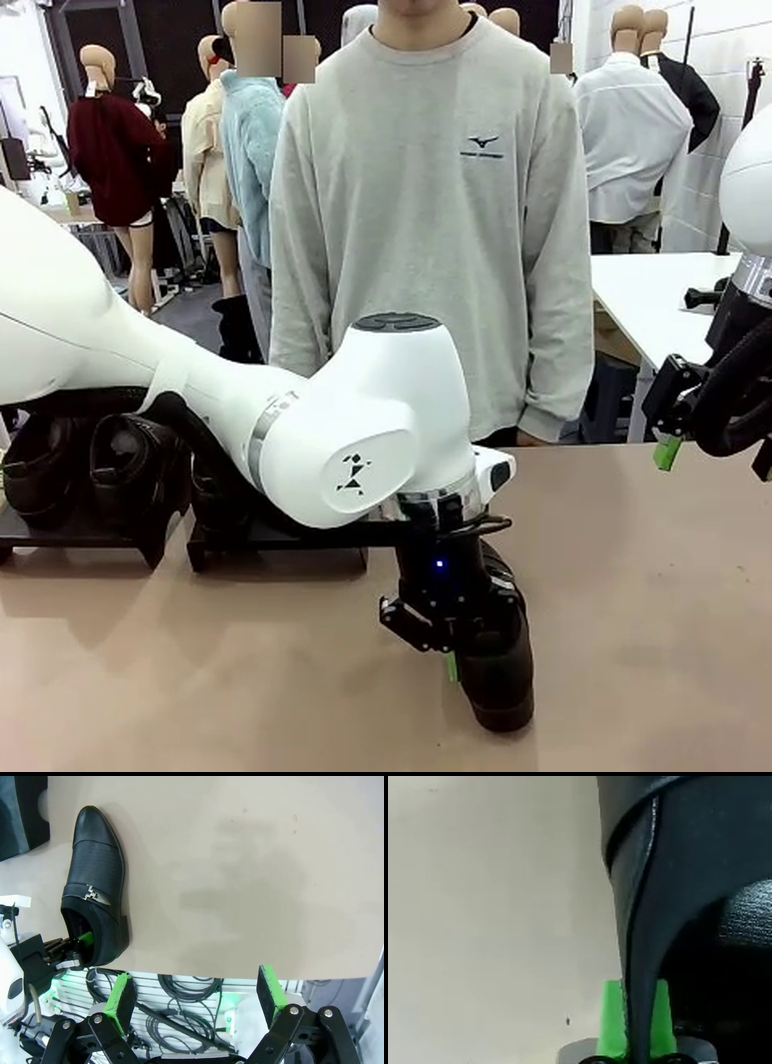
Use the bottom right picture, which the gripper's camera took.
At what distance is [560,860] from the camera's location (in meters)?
0.181

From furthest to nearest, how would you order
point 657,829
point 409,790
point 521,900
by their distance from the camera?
point 521,900, point 409,790, point 657,829

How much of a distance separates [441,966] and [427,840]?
55 millimetres

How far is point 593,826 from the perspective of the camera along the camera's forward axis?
0.175 meters

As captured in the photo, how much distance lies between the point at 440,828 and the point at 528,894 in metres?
0.041

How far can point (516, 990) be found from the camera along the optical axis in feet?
0.687

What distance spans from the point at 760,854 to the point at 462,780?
119 mm

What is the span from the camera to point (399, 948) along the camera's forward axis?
0.646 ft

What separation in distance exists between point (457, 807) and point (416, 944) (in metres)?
0.061

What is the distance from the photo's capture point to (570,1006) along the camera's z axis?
0.704 feet

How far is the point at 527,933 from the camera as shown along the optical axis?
0.196m

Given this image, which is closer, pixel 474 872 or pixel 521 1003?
pixel 474 872

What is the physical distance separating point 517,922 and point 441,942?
33 millimetres

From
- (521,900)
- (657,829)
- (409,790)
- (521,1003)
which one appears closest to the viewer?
(657,829)

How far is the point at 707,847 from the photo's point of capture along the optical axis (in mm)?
78

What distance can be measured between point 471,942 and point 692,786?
0.137 metres

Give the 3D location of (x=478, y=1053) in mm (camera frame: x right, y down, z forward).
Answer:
(-48, 63, 227)

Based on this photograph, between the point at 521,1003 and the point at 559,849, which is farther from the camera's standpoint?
the point at 521,1003

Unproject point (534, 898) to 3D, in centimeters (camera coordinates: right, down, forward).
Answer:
(-1.7, -0.8, 18.8)

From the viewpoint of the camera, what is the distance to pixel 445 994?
0.209 metres

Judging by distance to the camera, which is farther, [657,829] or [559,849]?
[559,849]

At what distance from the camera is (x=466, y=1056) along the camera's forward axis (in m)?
0.228

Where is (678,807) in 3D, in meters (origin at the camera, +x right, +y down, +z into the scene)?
(0.016, -0.019, 0.080)
